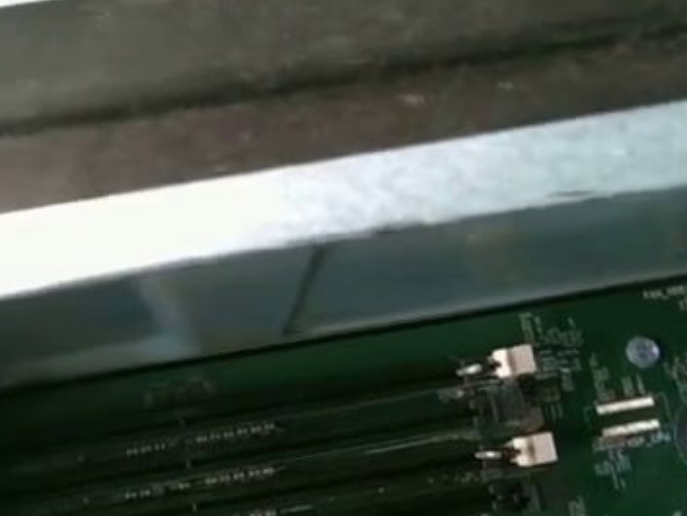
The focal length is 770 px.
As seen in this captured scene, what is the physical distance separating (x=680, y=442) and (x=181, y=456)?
12.5cm

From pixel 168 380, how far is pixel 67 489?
0.116 feet

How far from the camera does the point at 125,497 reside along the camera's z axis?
0.179m

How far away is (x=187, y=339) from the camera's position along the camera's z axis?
0.173 meters

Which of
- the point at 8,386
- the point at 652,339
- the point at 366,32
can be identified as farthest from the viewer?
the point at 652,339

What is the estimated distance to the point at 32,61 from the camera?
0.046 m

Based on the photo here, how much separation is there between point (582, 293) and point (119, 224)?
178mm

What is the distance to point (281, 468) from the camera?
18.5 cm

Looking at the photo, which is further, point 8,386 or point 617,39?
point 8,386

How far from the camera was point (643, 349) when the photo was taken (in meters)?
0.205

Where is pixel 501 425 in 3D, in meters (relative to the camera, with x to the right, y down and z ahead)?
(0.037, 0.040, 0.188)

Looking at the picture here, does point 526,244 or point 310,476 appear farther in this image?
point 310,476

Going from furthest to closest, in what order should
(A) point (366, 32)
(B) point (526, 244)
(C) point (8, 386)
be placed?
(C) point (8, 386), (B) point (526, 244), (A) point (366, 32)

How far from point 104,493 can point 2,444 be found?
2.8cm

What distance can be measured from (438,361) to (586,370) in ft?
0.127

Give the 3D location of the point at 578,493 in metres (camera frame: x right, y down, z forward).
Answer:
(0.058, 0.059, 0.196)

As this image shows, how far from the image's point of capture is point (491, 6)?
0.051m

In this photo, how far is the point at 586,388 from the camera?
20.2 centimetres

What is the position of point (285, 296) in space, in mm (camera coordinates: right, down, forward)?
(-10, 7, 133)

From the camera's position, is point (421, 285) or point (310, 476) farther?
point (310, 476)

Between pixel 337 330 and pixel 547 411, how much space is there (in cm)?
5.8

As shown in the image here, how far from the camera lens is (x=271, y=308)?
146 millimetres

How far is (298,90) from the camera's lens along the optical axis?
0.161 feet
